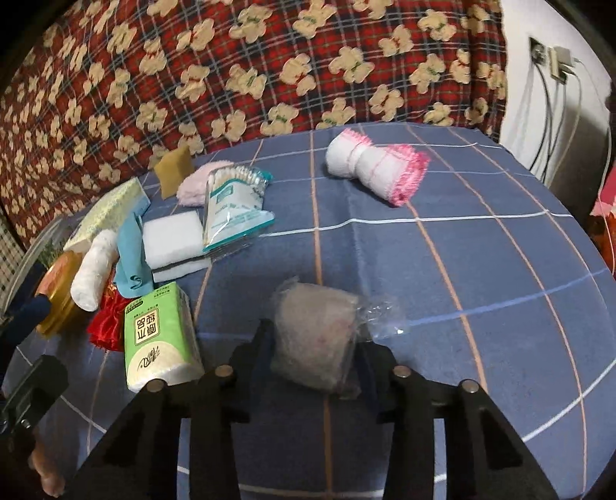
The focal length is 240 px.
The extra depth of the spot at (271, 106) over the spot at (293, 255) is 17.9 cm.
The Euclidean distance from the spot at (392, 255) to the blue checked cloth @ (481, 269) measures 7.3 cm.
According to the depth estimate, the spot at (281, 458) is 8.9 cm from the camera.
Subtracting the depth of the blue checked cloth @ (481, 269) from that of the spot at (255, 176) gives 8.3 cm.
